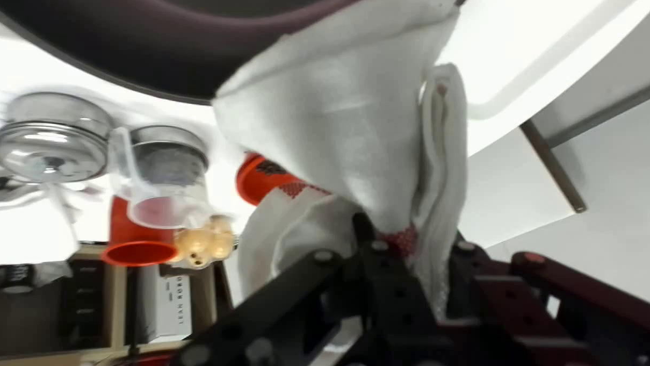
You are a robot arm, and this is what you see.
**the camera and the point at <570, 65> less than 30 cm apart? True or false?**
False

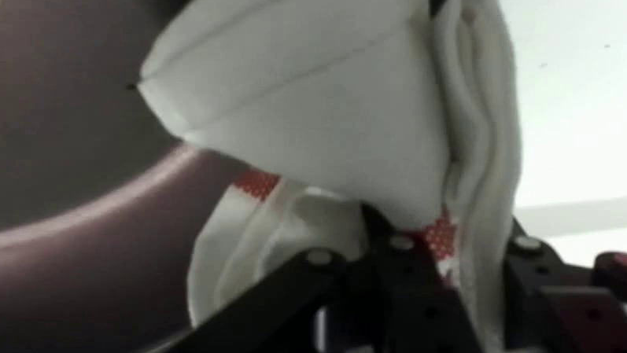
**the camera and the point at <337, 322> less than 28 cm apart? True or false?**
True

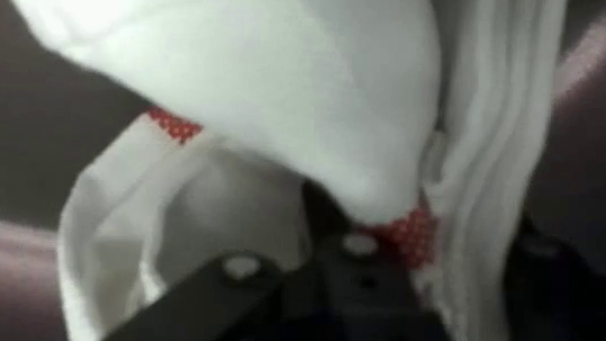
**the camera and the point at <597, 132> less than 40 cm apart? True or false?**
True

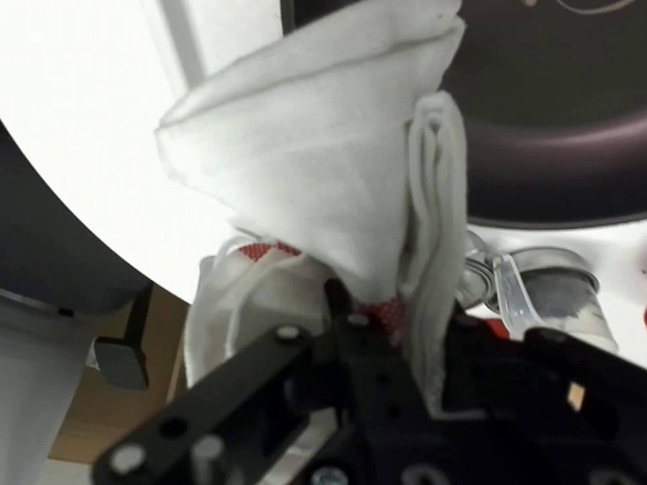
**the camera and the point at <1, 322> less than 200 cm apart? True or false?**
True

